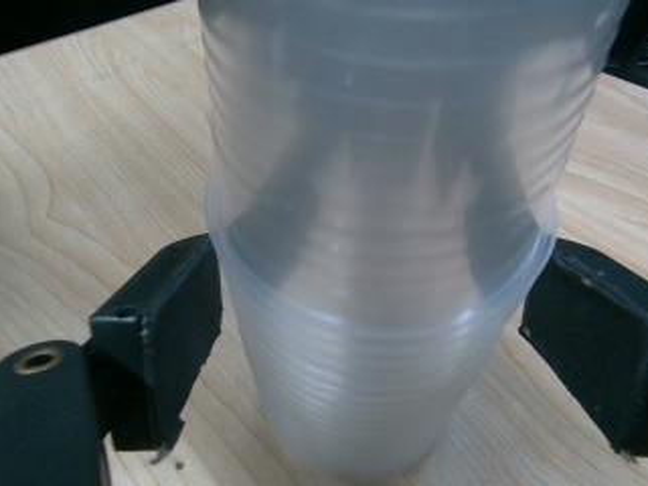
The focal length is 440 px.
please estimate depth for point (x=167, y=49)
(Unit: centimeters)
34.5 cm

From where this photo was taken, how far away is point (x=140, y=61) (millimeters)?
332 mm

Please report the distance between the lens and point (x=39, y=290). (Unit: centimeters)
19.5 cm

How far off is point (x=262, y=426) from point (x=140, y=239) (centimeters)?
11.1 cm

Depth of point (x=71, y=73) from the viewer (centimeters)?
32.1 cm

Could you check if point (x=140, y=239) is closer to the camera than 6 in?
no

